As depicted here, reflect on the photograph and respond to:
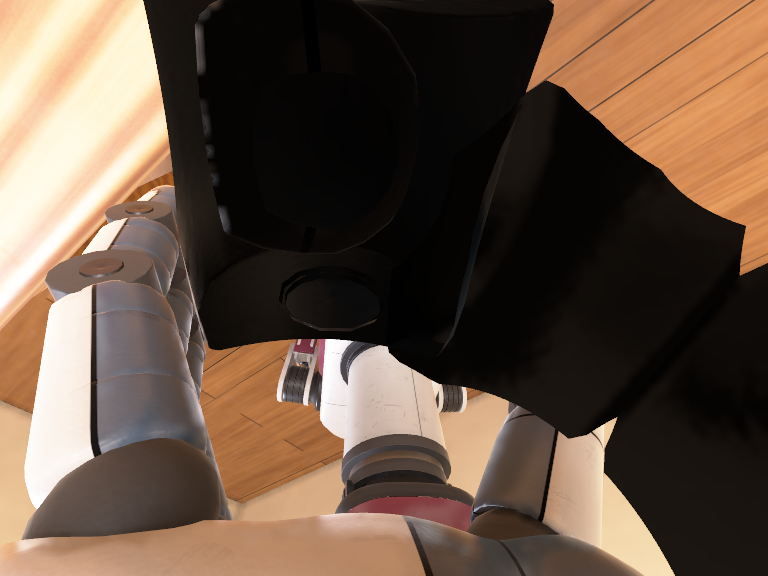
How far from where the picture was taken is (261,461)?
184.4 cm

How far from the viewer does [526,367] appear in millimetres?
19

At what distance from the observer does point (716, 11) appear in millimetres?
795

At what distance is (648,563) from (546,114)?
1.405m

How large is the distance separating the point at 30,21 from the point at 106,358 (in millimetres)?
325

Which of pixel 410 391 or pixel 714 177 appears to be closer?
pixel 410 391

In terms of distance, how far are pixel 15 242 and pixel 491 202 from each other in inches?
18.03

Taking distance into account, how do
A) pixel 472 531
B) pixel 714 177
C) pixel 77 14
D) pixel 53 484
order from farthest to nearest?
pixel 714 177 → pixel 77 14 → pixel 472 531 → pixel 53 484

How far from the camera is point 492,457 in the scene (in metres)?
0.074

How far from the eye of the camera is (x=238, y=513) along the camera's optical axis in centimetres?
207.0

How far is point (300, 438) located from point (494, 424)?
40.45 inches

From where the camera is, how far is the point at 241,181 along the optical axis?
0.020 m

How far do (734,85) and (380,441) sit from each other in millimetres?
1340

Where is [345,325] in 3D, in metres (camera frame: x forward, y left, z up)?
(0.021, 0.003, -0.003)

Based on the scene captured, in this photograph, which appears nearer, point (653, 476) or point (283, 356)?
point (653, 476)

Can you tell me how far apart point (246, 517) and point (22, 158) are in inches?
94.84

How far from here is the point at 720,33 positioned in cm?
82.1

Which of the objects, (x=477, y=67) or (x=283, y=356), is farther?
(x=283, y=356)

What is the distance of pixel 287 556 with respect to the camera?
0.030 m

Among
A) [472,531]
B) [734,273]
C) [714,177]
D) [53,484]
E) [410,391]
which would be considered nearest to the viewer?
[734,273]

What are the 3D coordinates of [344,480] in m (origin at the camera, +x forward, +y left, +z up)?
(0.468, 0.059, -0.286)

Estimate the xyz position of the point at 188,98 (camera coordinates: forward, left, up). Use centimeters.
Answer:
(1.7, 1.0, 1.0)

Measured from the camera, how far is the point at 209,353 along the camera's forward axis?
1359mm
